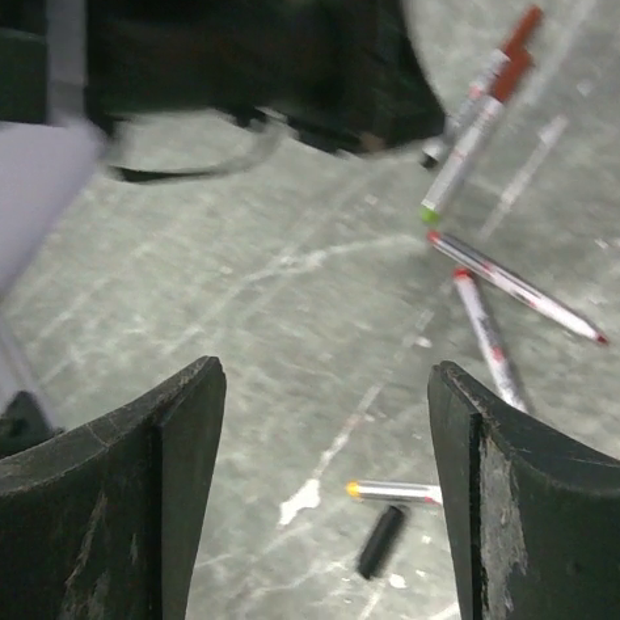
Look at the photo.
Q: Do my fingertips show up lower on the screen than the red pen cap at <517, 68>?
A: yes
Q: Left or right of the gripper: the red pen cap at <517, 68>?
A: right
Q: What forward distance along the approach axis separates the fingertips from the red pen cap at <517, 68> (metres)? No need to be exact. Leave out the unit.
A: 0.31
